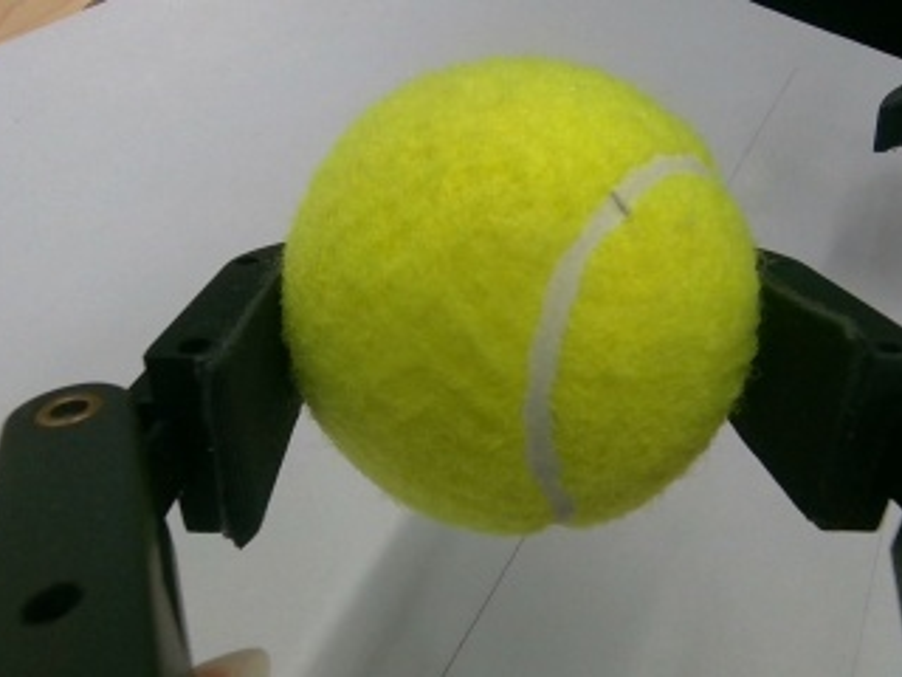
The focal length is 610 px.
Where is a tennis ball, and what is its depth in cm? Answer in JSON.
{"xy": [520, 297], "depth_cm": 7.0}
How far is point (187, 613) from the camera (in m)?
0.15
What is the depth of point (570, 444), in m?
0.08
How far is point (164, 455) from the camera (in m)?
0.07
